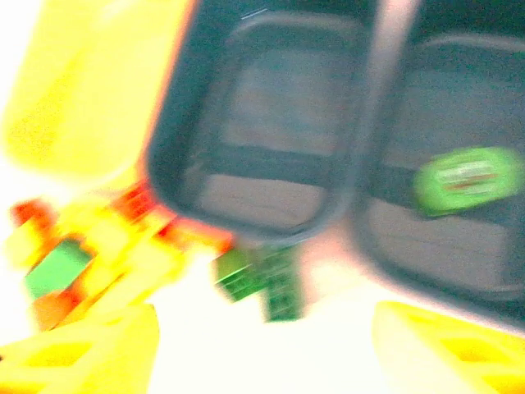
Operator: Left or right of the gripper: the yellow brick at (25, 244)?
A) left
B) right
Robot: A) left
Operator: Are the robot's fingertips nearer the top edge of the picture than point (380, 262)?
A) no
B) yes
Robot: A) no
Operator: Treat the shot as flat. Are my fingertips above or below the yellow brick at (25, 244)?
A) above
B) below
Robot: B) below
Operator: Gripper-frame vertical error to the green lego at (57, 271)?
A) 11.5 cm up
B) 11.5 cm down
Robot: B) 11.5 cm down
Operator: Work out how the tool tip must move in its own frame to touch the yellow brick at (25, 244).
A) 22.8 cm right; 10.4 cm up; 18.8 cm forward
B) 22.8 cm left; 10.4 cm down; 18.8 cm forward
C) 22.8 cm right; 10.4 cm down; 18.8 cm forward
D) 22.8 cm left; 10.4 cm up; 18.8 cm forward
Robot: B) 22.8 cm left; 10.4 cm down; 18.8 cm forward
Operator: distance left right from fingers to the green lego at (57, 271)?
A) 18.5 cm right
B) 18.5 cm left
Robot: B) 18.5 cm left
